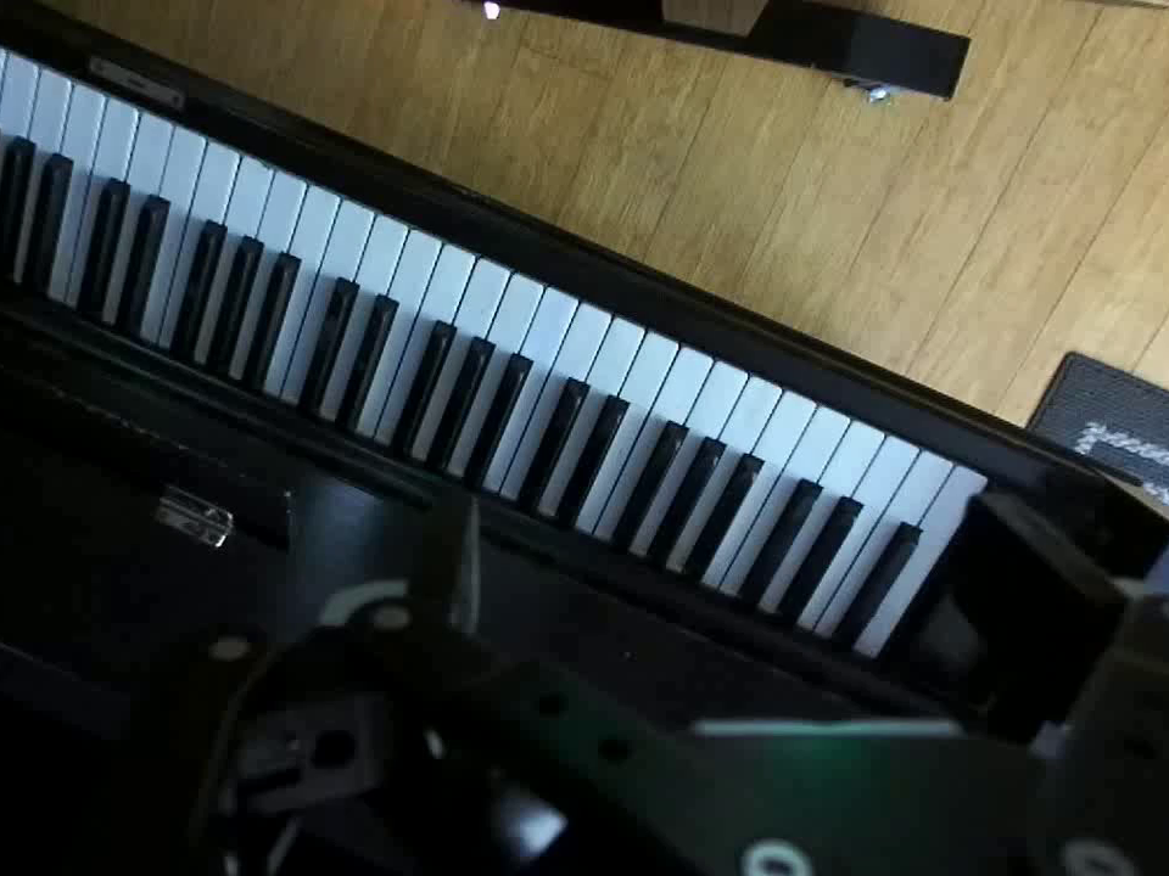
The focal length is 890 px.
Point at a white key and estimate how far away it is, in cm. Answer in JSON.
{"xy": [888, 618], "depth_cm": 59.0}
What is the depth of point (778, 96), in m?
1.216
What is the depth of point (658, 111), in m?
1.255
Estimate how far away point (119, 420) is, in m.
0.529
